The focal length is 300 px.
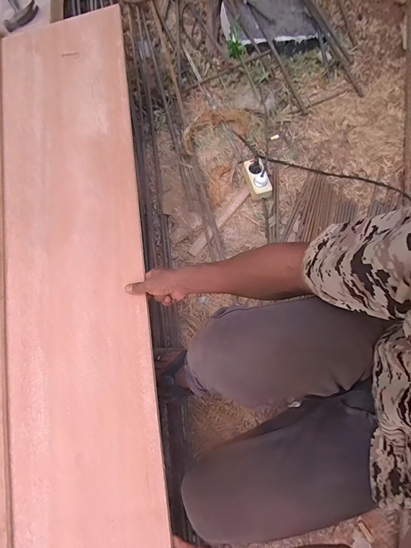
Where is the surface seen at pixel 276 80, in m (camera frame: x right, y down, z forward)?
(0.246, -0.671, 1.028)

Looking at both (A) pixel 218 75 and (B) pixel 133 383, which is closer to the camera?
(B) pixel 133 383

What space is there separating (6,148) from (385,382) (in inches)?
37.31

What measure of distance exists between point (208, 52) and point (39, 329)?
1.104 metres

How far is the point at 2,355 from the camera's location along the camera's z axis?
0.610m

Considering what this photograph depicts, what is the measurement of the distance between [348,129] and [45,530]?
1.263 meters

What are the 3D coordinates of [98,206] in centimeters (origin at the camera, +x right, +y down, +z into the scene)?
(-24.4, -15.4, 67.6)

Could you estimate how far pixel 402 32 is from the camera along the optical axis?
45.08 inches

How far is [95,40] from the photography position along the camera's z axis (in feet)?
2.690

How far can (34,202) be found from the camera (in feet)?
2.342

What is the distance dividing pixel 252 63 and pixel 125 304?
3.290ft

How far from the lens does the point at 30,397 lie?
580 millimetres

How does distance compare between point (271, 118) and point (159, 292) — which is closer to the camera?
point (159, 292)

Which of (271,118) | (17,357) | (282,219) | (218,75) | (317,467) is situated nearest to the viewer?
(317,467)

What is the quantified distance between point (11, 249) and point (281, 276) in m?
0.619

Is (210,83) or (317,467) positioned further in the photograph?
(210,83)

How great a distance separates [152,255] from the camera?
80.1 centimetres

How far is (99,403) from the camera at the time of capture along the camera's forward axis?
559mm

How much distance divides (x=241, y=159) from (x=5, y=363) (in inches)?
31.59

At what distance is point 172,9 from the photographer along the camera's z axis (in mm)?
1119

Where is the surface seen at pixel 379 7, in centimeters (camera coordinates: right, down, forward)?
(70.0, -107.4, 119.5)

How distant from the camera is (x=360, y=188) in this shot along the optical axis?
0.892m

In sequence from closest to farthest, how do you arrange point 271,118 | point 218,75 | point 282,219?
point 282,219 → point 271,118 → point 218,75
